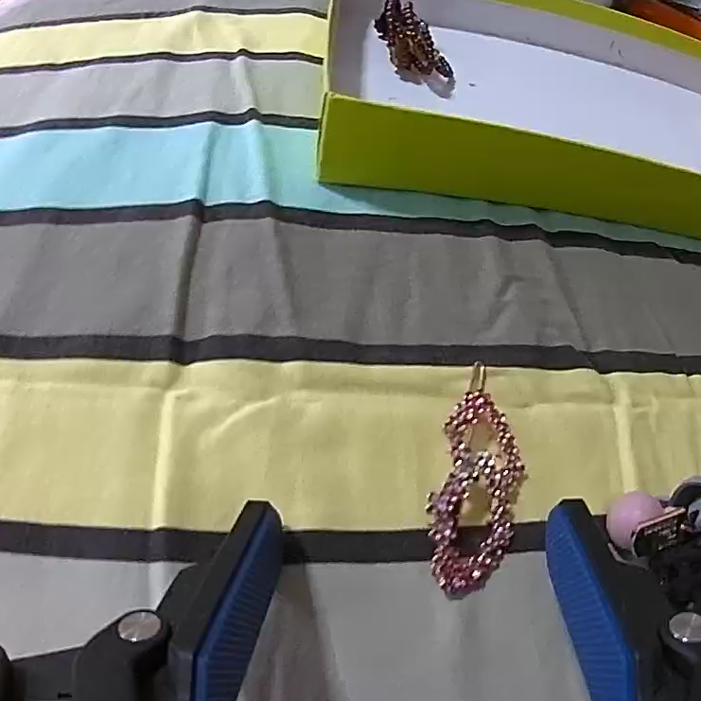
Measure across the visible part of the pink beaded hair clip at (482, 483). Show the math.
Actual span ≈ 1.8 cm
Edge pixels: (447, 475), (517, 491)
Apparent span = √((517 − 447)² + (491 − 475)²) = 72 px
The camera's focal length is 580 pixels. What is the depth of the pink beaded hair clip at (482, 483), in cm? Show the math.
Depth = focal length × actual span / apparent span = 580 × 1.8 / 72 = 14.5 cm
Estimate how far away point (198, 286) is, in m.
0.151
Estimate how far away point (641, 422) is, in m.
0.157
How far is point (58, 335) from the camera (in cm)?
13.4
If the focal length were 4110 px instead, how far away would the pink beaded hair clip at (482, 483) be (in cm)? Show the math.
Depth = focal length × actual span / apparent span = 4110 × 1.8 / 72 = 102.8 cm
